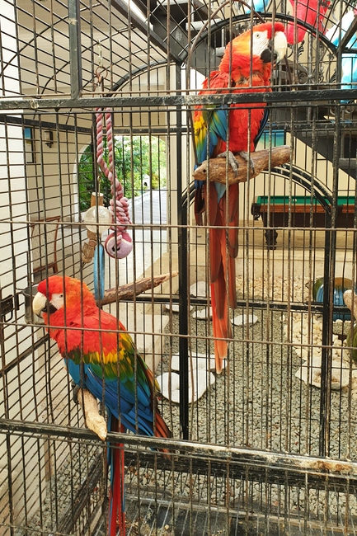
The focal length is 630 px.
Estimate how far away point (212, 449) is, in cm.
123.6
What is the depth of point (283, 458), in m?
1.206
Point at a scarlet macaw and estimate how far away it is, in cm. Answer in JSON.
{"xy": [240, 138], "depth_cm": 157.2}
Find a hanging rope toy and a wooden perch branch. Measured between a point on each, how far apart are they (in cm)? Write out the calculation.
Hanging rope toy: pixel (118, 200), depth ≈ 154.6 cm
Wooden perch branch: pixel (243, 166), depth ≈ 145.7 cm
Difference across the image ≈ 30.6 cm
Depth difference = 154.6 - 145.7 = 8.9 cm
Distance = √(difference across the image² + depth difference²) = √(30.6² + 8.9²) = 31.9 cm
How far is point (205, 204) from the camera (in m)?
1.523
